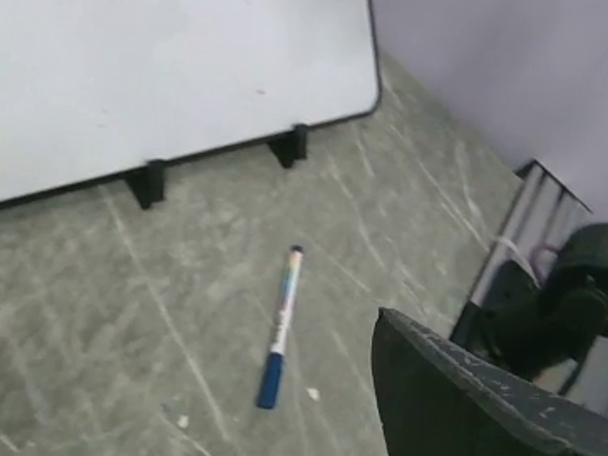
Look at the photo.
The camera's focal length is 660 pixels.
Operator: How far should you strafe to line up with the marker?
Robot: Approximately 51 millimeters right.
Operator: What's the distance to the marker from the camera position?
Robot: It's roughly 465 millimeters from the lens.
